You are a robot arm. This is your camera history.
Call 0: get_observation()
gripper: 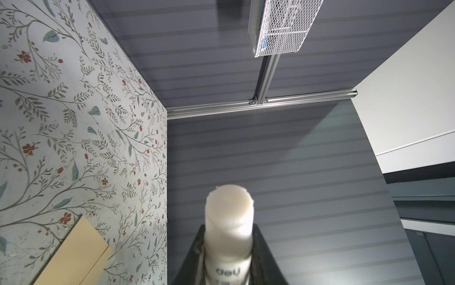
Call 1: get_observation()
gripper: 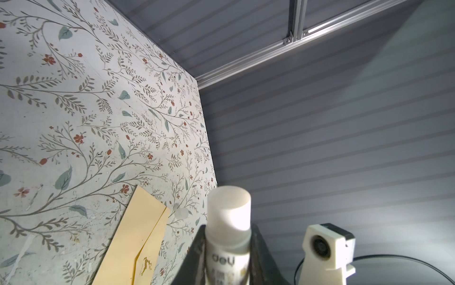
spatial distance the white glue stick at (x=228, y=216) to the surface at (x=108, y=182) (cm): 28.5
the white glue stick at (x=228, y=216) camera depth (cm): 7.3
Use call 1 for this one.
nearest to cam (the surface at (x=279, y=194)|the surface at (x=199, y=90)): surface at (x=279, y=194)
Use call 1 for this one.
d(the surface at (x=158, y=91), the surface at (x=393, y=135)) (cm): 75.6
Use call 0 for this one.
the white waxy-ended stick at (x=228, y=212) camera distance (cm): 7.1
